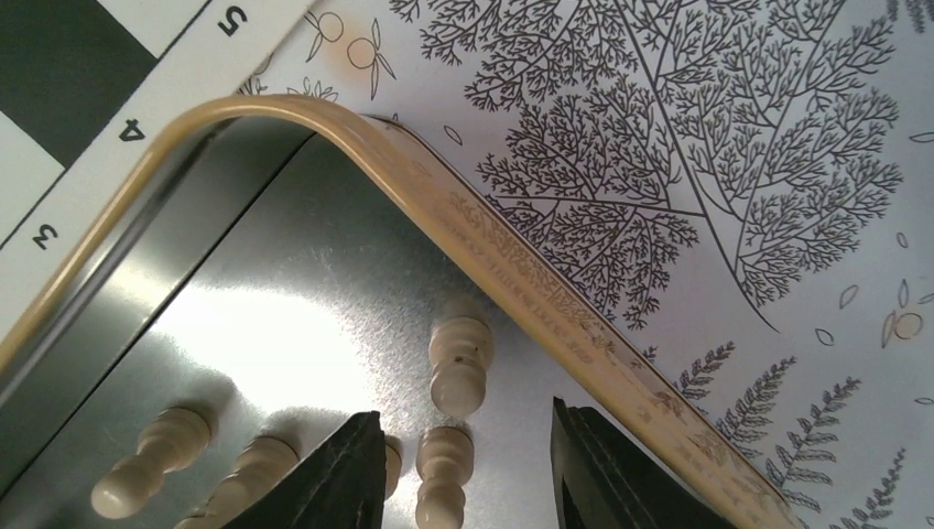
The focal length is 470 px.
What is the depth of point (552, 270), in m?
0.12
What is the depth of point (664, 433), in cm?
7.3
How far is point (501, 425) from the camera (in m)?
0.13
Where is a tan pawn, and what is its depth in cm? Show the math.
Position in the image: (445, 449)
Endpoints: (420, 477), (469, 478)
Span in pixels = √((469 − 420)² + (478 − 477)²) = 49 px
Physical span ≈ 1.3 cm
Depth = focal length × physical span ÷ span in pixels = 470 × 1.3 ÷ 49 = 12.5 cm
